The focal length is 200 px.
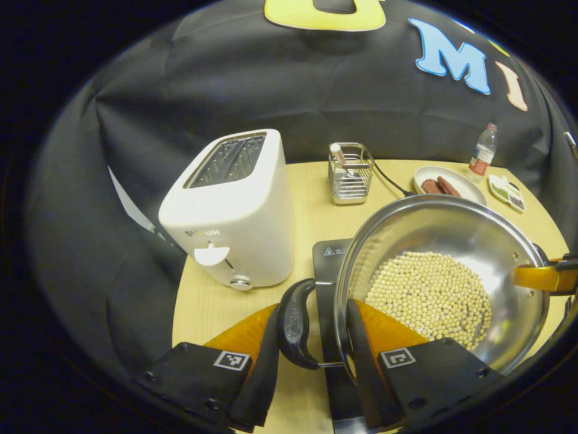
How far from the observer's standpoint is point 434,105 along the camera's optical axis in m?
0.311

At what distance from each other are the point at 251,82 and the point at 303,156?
0.248 m

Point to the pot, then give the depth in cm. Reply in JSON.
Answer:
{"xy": [445, 276], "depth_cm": 15.9}

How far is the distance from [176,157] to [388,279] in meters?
0.540

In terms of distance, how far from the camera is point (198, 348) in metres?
0.067

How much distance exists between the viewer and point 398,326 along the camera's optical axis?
84mm

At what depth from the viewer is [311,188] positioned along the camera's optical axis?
38.6 cm

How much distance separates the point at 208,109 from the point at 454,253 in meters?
0.543

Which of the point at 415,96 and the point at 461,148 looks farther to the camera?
the point at 461,148

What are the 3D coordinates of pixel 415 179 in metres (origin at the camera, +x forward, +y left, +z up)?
(0.336, -0.266, 0.093)

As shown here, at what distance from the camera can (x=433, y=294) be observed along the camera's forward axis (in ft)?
0.485

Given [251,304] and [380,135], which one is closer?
[251,304]

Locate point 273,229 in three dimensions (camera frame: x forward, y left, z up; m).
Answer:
(0.176, 0.014, -0.013)

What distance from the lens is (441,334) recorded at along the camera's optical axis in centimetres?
11.3

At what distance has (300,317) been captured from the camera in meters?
0.108

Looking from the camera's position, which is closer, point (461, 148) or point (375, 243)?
point (375, 243)

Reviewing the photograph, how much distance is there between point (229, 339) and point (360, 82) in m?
0.506

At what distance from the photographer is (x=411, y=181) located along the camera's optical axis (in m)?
0.375
